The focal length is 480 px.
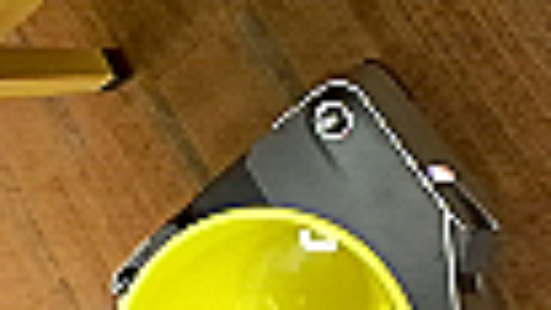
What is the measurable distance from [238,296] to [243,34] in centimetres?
91.7

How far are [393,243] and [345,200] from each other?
0.089 m

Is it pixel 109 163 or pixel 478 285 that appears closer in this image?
pixel 478 285

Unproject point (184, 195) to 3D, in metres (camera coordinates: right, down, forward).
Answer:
(-0.214, 0.095, 1.206)

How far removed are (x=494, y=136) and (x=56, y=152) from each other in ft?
3.750

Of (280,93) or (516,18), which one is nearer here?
(516,18)

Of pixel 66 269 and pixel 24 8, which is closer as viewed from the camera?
pixel 24 8

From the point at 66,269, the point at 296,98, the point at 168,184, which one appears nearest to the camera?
the point at 296,98

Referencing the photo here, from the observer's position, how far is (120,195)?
1.315 meters

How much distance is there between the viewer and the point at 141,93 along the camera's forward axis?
1.216 meters

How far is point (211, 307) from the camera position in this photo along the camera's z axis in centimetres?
17.1

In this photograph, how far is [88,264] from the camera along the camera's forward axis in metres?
1.430

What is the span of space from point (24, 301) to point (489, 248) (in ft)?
4.772

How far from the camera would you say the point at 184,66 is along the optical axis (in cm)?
113.7

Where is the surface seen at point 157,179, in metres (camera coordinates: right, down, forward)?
(-0.284, 0.057, 1.241)

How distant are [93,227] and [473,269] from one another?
106.0 centimetres

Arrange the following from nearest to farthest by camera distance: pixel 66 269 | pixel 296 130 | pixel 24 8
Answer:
pixel 24 8
pixel 296 130
pixel 66 269

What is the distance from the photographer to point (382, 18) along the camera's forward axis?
0.879 metres

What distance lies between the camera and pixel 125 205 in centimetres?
131.3

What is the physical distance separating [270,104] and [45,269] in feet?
3.044

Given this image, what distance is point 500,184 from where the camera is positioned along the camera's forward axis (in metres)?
0.831

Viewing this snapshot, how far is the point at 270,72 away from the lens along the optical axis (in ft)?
3.361

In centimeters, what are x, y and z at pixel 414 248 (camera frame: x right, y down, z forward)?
(18.4, 12.4, 63.0)
